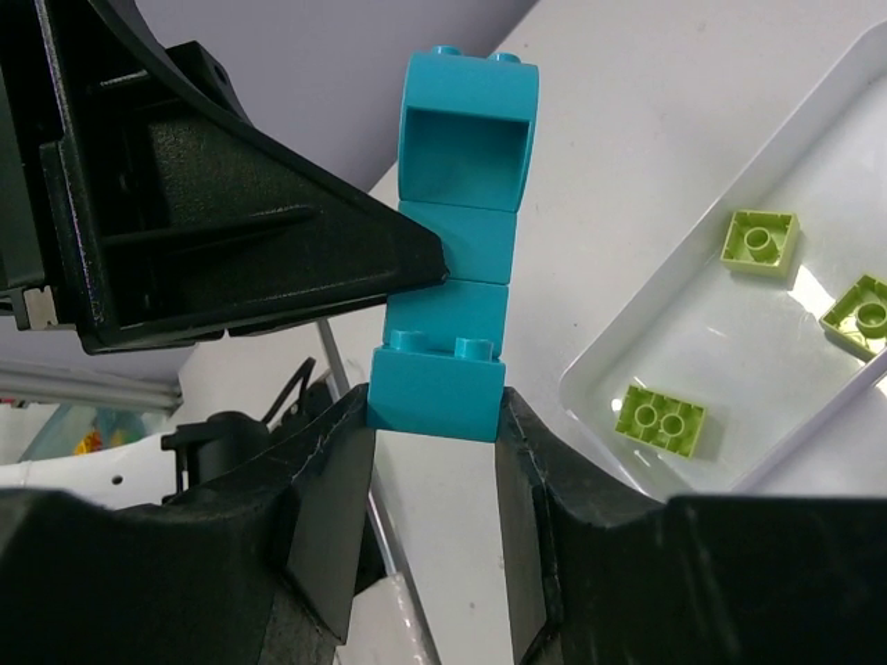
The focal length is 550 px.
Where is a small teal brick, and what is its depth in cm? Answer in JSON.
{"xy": [451, 311], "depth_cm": 14.4}
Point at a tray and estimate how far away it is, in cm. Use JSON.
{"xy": [710, 335], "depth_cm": 32.7}
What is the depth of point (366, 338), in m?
0.53
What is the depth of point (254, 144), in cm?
13.5
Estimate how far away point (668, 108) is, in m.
0.38
